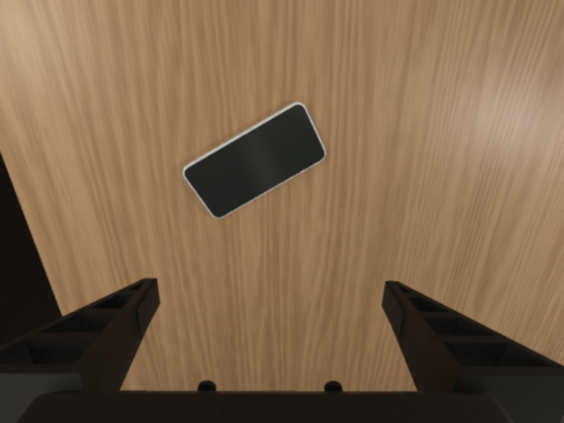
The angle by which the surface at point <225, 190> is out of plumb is 90 degrees.
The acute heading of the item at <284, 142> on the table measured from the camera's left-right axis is 28 degrees.
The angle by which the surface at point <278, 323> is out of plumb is 90 degrees.
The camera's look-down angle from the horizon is 62 degrees.
